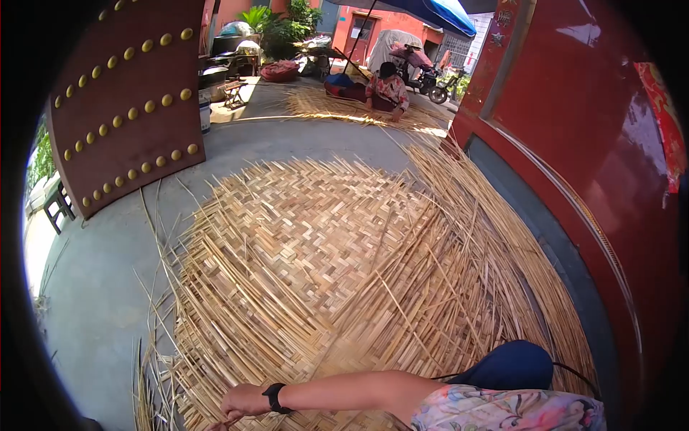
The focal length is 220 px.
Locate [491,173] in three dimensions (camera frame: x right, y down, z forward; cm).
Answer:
(107.5, -42.8, 152.8)

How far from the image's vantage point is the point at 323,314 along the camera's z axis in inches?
25.34

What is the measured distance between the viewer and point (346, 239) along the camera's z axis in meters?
0.884

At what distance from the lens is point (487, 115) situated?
1.441 metres

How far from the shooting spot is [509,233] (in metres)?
1.169

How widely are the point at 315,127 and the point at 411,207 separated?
3.872ft

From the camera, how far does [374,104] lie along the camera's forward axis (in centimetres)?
299.1

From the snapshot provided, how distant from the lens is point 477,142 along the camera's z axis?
5.265ft

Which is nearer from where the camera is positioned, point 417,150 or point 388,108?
point 417,150

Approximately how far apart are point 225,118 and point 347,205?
6.089 feet

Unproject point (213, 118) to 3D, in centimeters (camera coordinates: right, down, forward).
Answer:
(-152.7, -112.8, 172.7)

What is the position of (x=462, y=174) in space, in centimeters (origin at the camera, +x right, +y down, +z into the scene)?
(82.2, -41.5, 159.6)

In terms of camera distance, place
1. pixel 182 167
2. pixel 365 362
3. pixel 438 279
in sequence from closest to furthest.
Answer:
pixel 365 362 < pixel 438 279 < pixel 182 167

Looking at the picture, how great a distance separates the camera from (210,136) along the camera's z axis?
4.402 ft

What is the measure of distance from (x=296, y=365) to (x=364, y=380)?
35.1cm

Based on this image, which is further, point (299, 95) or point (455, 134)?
point (299, 95)

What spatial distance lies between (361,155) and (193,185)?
1.013 metres

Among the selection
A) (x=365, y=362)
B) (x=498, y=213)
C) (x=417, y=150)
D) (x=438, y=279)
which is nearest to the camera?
(x=365, y=362)

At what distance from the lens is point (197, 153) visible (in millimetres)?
958

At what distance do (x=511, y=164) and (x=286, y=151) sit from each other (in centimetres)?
156.4

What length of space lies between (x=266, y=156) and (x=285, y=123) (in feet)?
2.582

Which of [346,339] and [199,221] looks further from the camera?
[199,221]

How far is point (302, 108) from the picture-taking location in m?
2.228
